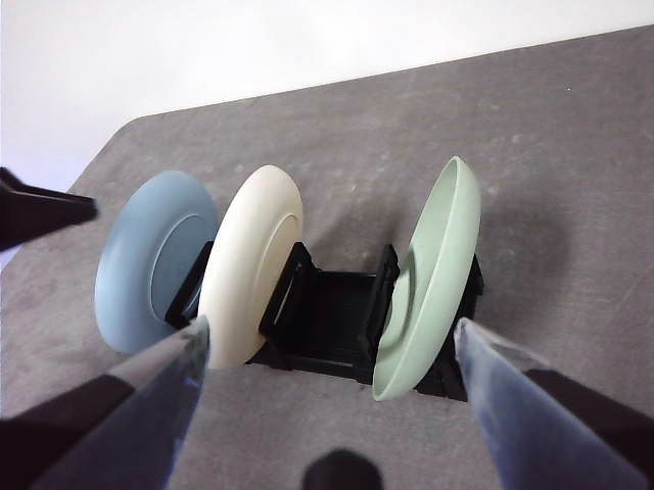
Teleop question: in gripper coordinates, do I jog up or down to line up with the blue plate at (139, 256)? down
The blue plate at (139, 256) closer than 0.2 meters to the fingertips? no
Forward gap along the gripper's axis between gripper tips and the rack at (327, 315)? ~31.7 centimeters
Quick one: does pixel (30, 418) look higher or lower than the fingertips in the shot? lower
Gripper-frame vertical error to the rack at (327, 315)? down by 17.9 centimeters
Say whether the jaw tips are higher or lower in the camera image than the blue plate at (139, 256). lower
